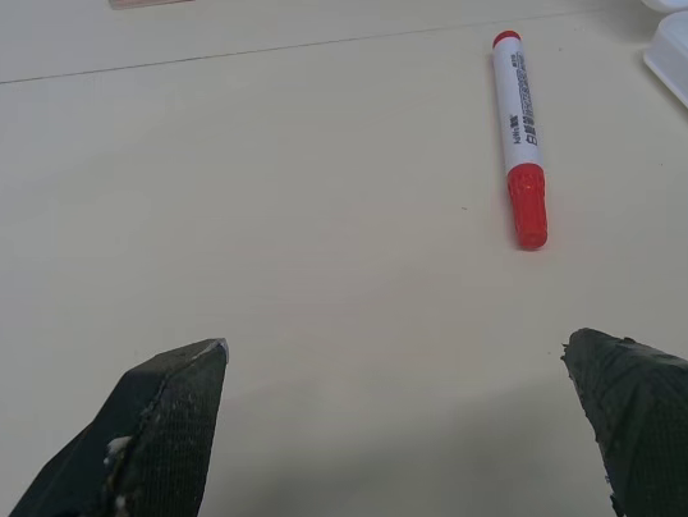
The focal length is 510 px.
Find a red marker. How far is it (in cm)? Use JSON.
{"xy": [522, 135], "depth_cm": 19.4}
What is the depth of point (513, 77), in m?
0.216
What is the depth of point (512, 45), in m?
0.230
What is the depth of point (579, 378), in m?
0.094
